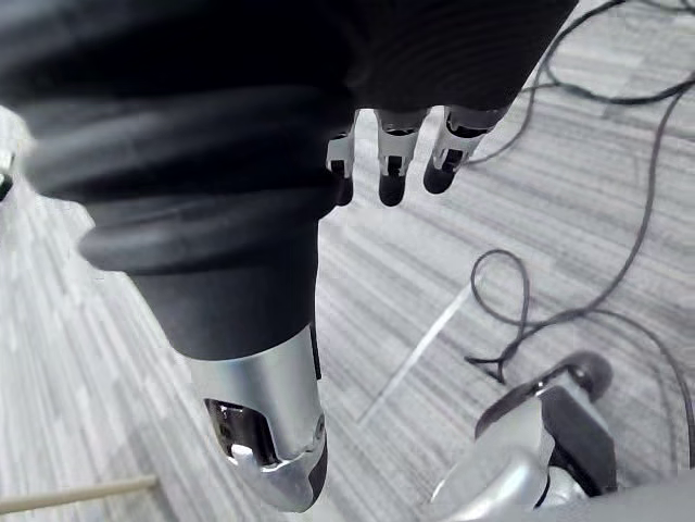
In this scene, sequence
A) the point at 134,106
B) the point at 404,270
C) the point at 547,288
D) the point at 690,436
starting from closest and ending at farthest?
the point at 134,106 → the point at 690,436 → the point at 547,288 → the point at 404,270

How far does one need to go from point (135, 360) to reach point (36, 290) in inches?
32.01

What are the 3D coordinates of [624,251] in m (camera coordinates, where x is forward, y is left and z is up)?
(0.460, -0.401, 0.030)

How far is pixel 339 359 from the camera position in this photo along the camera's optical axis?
0.617m

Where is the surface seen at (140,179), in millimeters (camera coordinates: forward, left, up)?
(47, 28, 13)

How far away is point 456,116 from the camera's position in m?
0.123

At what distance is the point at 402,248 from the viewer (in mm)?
625

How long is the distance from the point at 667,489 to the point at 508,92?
0.150 metres

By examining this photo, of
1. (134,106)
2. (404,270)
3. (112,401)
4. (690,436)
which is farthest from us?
(112,401)

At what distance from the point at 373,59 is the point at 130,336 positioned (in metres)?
1.076

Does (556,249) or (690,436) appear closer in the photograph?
(690,436)

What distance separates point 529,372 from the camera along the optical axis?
46.6 centimetres

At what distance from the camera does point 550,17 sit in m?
0.064

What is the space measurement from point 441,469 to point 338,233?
1.512 ft

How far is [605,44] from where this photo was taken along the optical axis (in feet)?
1.857

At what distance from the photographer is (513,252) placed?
528 mm

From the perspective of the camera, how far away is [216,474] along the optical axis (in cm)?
65.8

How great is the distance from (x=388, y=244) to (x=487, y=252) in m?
0.179

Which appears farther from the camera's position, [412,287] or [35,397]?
[35,397]

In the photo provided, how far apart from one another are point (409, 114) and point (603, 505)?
161 mm

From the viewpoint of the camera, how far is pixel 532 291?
1.633 feet

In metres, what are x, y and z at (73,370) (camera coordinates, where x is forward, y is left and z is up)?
(1.011, 0.814, -0.298)

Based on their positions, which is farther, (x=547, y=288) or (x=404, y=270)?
(x=404, y=270)
